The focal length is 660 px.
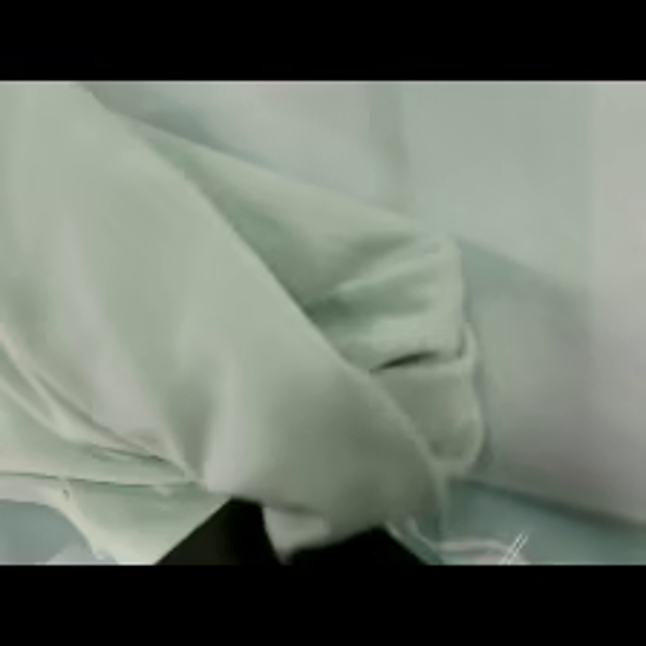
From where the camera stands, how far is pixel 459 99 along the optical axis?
112 mm

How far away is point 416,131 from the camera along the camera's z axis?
119 mm

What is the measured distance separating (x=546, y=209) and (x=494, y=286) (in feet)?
0.057

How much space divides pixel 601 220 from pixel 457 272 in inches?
1.06

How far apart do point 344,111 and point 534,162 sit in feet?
0.123

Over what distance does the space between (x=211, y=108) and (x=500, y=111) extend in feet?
0.214

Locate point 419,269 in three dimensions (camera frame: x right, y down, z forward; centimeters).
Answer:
(2.7, -1.7, 12.8)

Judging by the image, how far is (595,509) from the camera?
12.9cm

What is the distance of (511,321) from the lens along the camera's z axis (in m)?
0.124

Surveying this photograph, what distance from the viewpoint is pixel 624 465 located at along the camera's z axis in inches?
4.80

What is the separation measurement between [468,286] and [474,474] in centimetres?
4.2

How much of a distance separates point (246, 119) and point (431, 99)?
0.043 meters

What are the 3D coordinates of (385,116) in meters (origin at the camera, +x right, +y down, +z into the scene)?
(0.019, -0.045, 0.122)

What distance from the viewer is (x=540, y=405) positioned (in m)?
0.127

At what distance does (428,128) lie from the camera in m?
0.118

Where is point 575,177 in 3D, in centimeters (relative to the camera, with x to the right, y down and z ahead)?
(4.7, -2.9, 10.6)

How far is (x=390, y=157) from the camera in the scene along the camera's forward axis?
0.125 metres

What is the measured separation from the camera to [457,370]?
0.130m
